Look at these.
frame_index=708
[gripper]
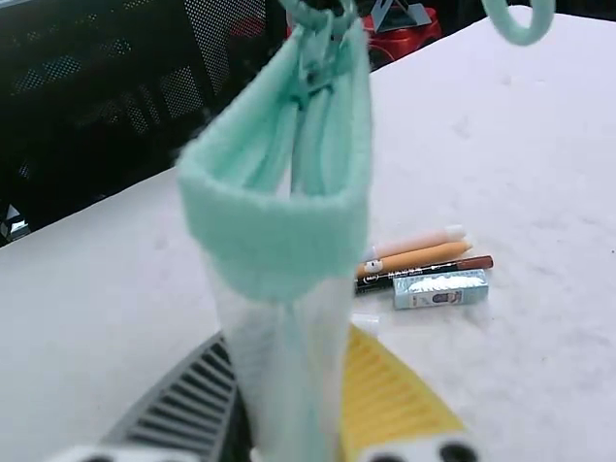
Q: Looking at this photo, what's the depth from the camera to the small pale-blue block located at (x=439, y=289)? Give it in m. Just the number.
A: 0.274
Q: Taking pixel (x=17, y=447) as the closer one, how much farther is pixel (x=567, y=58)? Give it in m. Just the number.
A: 0.230
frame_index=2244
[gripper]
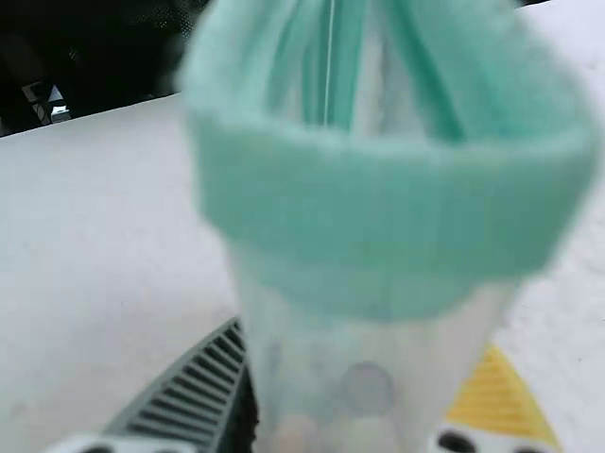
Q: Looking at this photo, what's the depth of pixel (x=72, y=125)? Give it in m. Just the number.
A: 0.415
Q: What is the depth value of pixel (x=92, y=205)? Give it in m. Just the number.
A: 0.339
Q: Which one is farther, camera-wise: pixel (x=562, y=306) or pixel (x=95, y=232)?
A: pixel (x=95, y=232)
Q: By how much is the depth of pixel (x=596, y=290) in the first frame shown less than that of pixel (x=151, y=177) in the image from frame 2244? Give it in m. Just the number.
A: 0.084
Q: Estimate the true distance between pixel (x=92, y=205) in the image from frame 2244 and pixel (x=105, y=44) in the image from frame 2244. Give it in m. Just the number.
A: 0.278
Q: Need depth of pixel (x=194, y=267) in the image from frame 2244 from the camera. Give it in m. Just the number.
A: 0.291
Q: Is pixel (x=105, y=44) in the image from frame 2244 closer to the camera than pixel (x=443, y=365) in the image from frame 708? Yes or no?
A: No
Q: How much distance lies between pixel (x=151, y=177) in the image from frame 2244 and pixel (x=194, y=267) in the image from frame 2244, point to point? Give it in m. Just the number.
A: 0.109
